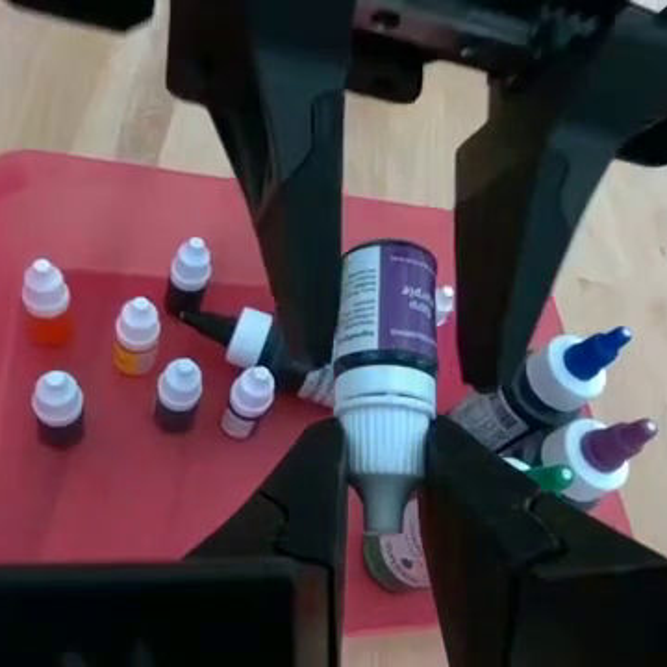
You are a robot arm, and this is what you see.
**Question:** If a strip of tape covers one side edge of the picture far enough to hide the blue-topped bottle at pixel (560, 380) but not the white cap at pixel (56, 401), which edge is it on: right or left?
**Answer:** Right

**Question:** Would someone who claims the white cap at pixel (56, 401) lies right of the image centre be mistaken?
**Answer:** Yes

